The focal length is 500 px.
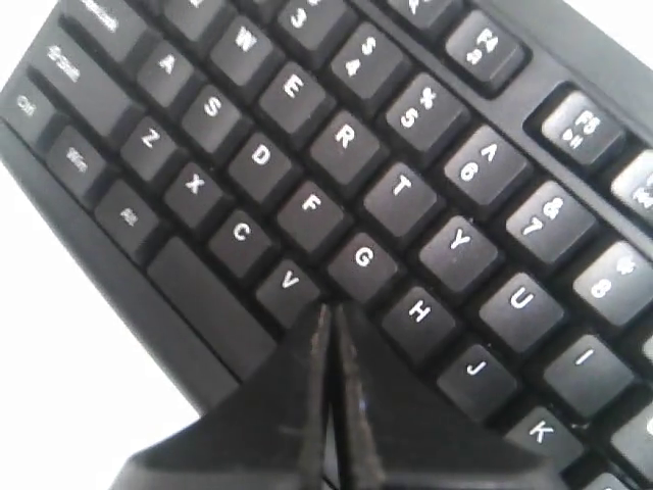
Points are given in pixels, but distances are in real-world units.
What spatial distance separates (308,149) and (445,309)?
2.11 inches

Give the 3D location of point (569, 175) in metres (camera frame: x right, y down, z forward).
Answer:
(0.056, -0.011, 0.116)

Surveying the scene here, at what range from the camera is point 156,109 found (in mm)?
146

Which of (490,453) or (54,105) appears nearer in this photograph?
(490,453)

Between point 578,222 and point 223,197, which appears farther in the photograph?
point 223,197

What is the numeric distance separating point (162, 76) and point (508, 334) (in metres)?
0.115

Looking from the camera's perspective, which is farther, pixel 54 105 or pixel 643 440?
pixel 54 105

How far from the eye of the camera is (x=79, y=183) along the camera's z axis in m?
0.155

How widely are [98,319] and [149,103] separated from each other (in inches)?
2.98

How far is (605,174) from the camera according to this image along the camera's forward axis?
113 millimetres

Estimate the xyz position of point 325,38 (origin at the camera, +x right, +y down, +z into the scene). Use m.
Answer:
(0.000, -0.048, 0.129)

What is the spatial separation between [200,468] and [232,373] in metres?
0.096

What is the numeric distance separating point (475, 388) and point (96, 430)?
12.9 centimetres

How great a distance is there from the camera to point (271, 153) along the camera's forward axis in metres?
0.135

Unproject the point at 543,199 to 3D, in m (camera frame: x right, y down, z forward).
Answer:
(0.050, -0.006, 0.116)

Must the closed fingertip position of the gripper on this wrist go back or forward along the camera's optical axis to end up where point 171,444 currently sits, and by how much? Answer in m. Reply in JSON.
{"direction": "back", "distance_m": 0.061}

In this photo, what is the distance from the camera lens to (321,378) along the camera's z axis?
0.274ft

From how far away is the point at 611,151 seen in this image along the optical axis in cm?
11.2

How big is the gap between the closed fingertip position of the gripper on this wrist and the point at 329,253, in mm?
29

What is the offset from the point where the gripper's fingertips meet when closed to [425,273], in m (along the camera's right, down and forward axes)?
(0.023, -0.022, 0.005)

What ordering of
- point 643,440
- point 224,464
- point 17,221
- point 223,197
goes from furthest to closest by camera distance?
point 17,221
point 223,197
point 643,440
point 224,464

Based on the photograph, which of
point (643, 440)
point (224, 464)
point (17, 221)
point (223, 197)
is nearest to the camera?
point (224, 464)

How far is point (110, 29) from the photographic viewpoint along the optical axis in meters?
0.148

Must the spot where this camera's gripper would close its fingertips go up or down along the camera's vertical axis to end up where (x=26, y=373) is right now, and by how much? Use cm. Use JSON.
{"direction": "down", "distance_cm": 1.9}

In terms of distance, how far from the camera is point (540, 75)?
0.117 meters

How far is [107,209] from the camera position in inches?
5.98

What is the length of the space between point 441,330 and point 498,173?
40 millimetres
